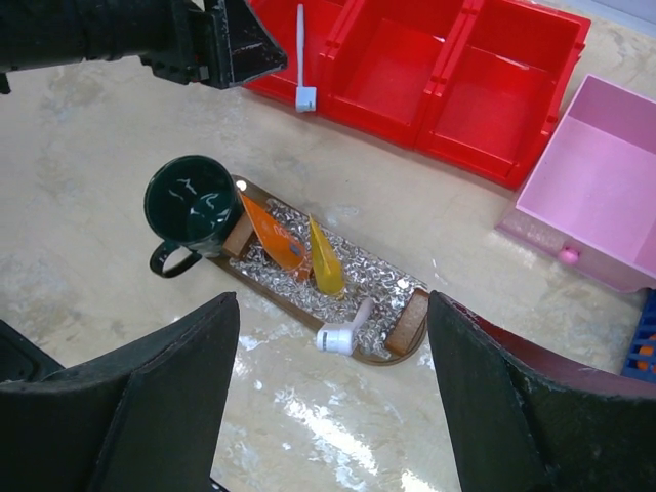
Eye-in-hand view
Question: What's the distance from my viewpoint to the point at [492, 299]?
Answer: It's about 0.440 m away.

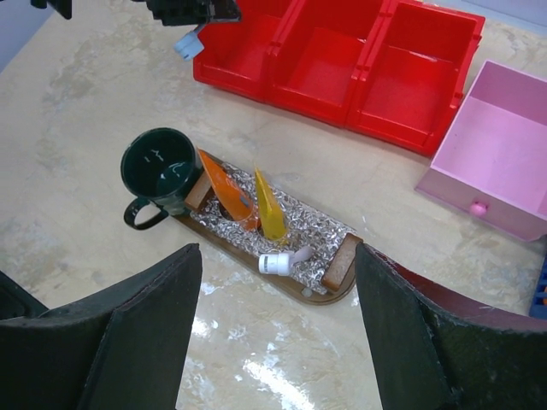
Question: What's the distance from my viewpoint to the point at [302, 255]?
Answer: It's about 0.338 m away.

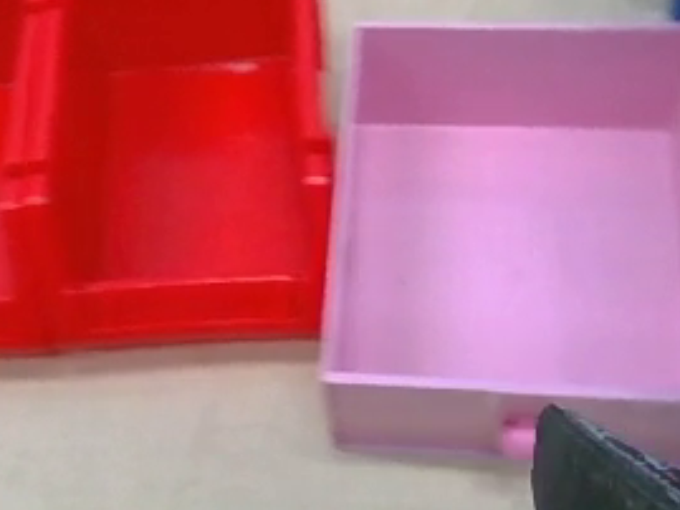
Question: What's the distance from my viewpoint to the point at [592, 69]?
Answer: It's about 0.448 m away.

